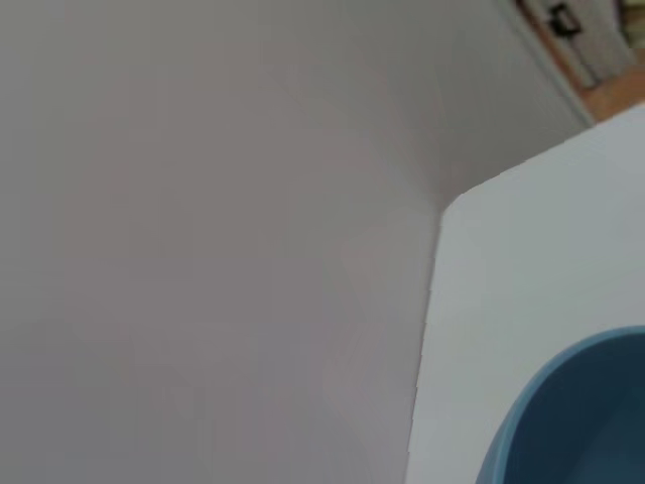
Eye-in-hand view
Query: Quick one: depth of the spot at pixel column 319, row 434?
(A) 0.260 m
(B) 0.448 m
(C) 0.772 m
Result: (B) 0.448 m
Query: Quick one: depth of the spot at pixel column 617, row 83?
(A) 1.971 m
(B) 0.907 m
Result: (A) 1.971 m
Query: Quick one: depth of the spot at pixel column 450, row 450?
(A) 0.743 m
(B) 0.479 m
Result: (B) 0.479 m
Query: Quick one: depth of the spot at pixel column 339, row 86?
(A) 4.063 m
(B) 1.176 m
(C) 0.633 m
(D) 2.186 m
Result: (C) 0.633 m
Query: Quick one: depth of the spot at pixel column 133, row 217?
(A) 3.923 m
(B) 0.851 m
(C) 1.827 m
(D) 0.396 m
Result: (D) 0.396 m
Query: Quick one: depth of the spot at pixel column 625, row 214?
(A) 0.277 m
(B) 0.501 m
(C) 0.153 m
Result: (B) 0.501 m
